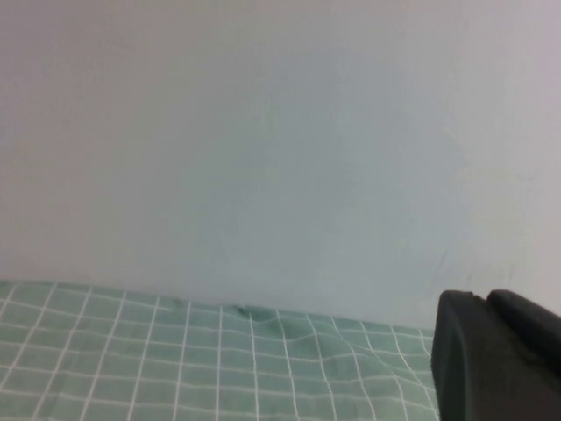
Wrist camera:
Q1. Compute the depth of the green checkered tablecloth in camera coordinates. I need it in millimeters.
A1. It's 657 mm away.

